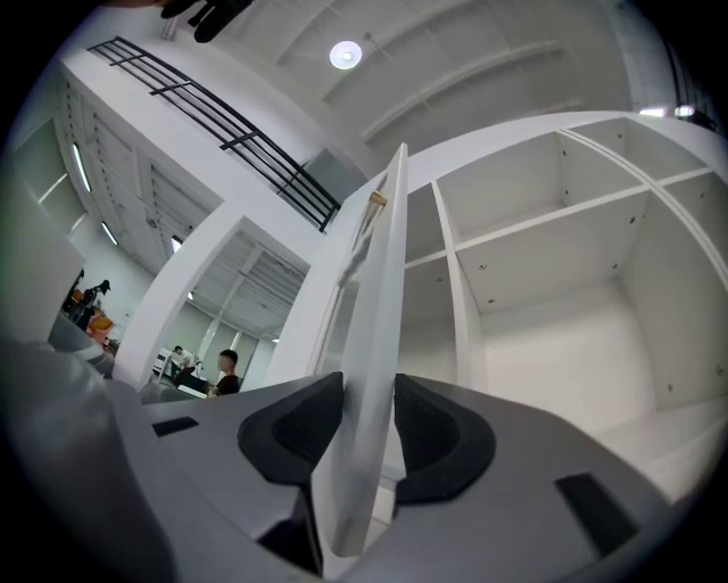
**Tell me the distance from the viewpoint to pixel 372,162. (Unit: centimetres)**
around 362.2 centimetres

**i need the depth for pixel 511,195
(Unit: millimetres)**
around 394 millimetres

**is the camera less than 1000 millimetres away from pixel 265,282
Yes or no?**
no

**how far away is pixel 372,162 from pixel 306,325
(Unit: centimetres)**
around 423.4 centimetres

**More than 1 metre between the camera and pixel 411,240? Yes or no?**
no

